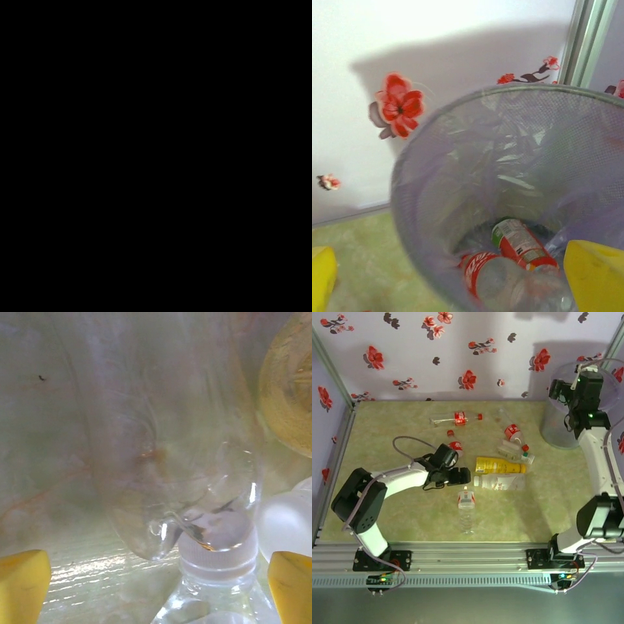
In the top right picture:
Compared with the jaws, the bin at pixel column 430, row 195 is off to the left.
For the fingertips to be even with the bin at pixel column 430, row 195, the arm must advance 16.6 cm.
